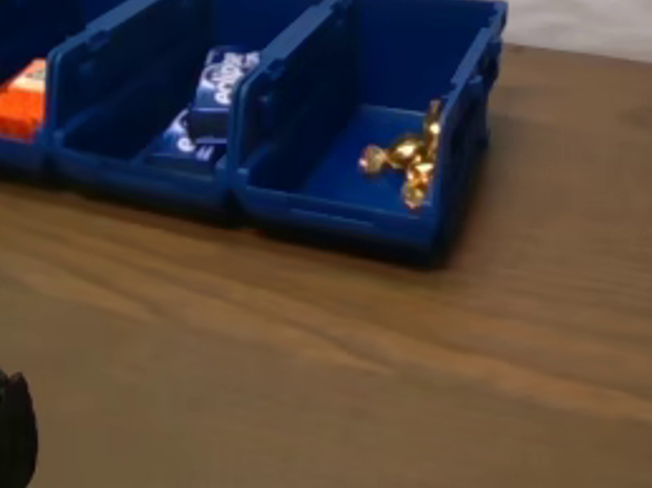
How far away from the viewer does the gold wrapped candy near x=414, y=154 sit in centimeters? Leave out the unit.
44.8
